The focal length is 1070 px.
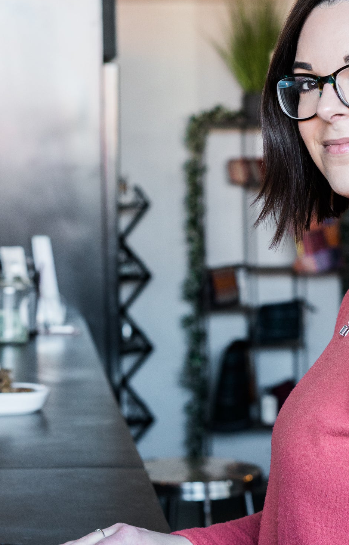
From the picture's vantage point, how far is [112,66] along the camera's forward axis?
11.2ft

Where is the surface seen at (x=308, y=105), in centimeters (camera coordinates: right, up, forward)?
(15, 19, 120)

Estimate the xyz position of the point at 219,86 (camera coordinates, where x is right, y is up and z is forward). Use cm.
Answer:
(22, 89, 508)

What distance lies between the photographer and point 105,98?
343 cm

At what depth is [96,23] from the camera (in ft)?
11.1

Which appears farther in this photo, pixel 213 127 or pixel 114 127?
pixel 213 127

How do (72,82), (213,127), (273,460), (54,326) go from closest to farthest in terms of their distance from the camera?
(273,460)
(54,326)
(72,82)
(213,127)

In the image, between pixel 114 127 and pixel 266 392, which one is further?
pixel 266 392

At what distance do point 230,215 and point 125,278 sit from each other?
0.60m

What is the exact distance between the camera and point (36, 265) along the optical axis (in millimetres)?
3032

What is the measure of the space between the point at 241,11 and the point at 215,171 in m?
0.76

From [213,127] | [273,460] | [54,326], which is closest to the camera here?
[273,460]

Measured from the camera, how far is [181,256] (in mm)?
5119

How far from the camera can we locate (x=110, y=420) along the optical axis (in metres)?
1.81

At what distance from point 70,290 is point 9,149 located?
49 centimetres

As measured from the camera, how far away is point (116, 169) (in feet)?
11.4

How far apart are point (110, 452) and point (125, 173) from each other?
140 inches

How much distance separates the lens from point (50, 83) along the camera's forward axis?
3422 millimetres

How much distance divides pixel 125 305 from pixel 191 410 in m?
0.59

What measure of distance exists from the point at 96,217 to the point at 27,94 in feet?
1.48

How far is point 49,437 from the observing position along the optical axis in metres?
1.69

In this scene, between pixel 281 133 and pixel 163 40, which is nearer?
pixel 281 133

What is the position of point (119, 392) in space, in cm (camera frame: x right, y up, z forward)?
(-22, -49, 441)
